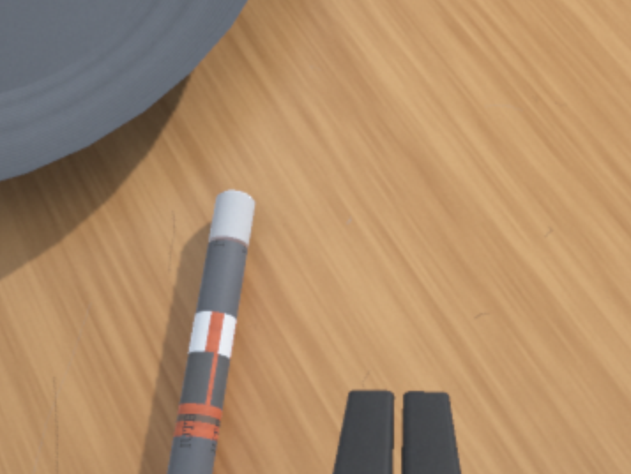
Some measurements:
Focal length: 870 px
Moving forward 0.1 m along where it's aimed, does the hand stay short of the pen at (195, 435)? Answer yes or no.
no

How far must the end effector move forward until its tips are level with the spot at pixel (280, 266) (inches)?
4.5 in

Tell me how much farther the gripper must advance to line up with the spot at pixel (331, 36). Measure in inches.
6.9 in

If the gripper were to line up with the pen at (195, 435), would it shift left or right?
left

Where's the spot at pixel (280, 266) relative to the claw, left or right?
left

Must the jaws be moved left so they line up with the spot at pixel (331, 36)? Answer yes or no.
yes

